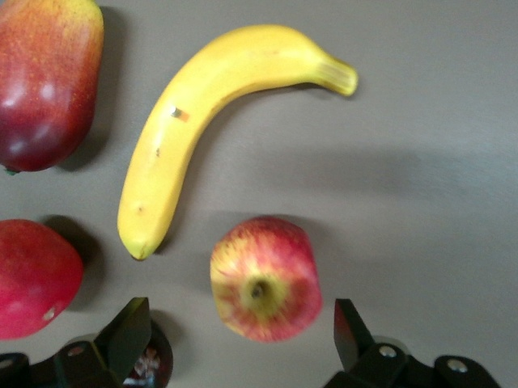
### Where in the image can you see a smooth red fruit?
[32, 279]

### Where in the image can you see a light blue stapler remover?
can't see any light blue stapler remover

